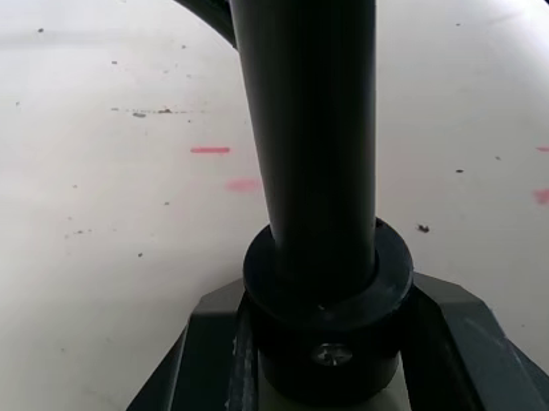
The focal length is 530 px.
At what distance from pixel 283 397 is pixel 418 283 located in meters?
0.035

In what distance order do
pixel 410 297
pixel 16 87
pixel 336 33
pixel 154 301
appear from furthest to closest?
pixel 16 87
pixel 154 301
pixel 410 297
pixel 336 33

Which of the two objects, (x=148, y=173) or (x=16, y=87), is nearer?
(x=148, y=173)

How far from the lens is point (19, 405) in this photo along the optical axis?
100 mm

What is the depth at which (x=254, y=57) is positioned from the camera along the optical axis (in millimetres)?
62

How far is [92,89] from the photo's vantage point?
0.193 metres

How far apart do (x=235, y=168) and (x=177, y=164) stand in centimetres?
1.8

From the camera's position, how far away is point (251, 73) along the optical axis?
64 mm

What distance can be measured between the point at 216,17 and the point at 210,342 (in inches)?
2.17

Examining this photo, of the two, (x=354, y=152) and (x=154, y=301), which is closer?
(x=354, y=152)

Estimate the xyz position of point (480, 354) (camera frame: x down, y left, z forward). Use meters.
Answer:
(0.019, -0.027, 0.066)

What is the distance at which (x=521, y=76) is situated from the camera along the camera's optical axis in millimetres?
190

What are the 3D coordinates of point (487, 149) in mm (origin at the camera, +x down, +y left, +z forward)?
(-17, -65, 159)

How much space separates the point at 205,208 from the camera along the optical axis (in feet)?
0.467

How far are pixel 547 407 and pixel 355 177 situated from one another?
36 millimetres

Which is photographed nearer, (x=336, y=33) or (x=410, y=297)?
(x=336, y=33)

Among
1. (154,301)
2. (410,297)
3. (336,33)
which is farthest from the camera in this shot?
(154,301)

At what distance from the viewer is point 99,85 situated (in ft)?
0.637

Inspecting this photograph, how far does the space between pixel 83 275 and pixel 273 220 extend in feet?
0.220

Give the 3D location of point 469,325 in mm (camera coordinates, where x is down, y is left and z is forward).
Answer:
(17, -27, 72)

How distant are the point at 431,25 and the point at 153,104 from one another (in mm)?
122

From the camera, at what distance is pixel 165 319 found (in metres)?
0.114

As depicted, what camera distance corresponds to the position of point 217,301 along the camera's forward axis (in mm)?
85
